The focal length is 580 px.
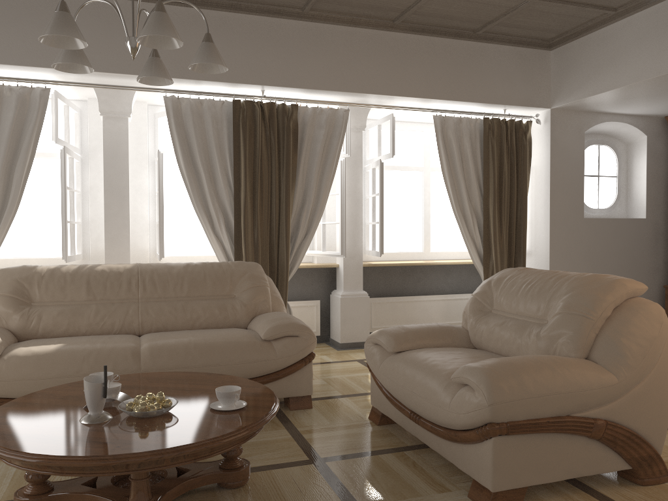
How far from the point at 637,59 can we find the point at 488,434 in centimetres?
374

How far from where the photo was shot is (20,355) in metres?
3.12

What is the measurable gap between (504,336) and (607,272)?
3469 millimetres

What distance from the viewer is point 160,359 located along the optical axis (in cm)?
331

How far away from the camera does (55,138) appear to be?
4506mm

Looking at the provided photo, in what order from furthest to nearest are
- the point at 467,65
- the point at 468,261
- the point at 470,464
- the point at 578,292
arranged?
the point at 468,261 > the point at 467,65 > the point at 578,292 > the point at 470,464

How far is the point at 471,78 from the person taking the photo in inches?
209

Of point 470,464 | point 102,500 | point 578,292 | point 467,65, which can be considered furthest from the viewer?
point 467,65

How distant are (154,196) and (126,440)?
3.72 m

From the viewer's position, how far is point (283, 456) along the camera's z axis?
2854 millimetres

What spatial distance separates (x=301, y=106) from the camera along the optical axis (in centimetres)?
496

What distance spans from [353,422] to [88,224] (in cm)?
322

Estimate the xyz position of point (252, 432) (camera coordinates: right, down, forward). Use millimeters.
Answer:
(-304, 677, 2147)

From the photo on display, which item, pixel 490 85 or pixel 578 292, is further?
pixel 490 85

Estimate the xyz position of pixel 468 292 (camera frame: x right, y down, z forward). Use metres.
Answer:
(1.48, 0.46, 6.39)

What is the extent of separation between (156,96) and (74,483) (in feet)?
11.7

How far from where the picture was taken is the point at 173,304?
3.87 meters

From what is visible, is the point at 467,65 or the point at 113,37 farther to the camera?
the point at 467,65

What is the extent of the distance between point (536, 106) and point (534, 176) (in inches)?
27.6

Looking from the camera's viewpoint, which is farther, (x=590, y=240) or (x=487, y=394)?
(x=590, y=240)

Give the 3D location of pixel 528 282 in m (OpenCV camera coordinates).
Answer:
(1.03, 0.17, 3.08)

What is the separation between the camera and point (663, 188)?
609cm

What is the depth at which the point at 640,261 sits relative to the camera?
19.7 feet
